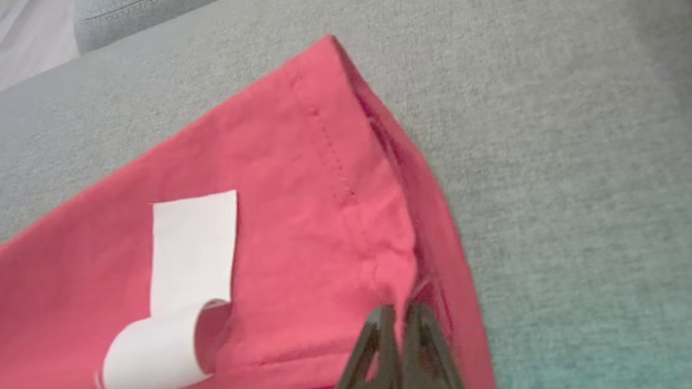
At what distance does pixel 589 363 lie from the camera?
0.096 m

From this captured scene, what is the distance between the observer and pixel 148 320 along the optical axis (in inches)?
4.77

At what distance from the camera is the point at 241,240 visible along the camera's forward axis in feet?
0.437

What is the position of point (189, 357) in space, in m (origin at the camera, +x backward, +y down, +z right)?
(-0.107, 0.037, -0.036)

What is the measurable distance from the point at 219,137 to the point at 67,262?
0.057 meters

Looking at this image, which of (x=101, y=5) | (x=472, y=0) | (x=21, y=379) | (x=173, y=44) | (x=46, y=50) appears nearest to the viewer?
(x=21, y=379)

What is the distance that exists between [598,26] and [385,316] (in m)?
0.129

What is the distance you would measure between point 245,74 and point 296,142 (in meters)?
0.092

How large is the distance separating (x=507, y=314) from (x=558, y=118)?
6.5cm

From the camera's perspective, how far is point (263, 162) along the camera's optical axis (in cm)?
14.1

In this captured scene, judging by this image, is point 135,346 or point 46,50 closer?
point 135,346

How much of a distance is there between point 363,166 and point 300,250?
0.091 feet

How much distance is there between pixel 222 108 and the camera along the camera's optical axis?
0.150 metres

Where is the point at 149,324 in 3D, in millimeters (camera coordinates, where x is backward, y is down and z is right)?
(-118, 32, -48)

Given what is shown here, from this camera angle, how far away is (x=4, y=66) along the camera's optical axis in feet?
5.053

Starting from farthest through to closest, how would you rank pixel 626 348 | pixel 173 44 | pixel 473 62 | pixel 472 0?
pixel 173 44, pixel 472 0, pixel 473 62, pixel 626 348

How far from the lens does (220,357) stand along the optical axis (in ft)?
0.372

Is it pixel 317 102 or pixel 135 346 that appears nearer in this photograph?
pixel 135 346

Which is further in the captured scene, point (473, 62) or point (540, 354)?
point (473, 62)

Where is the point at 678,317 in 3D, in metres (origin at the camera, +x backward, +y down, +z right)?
(-0.095, 0.026, 0.074)

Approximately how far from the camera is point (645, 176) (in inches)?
4.68

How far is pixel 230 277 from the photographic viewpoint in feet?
0.419

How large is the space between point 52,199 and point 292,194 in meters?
0.134
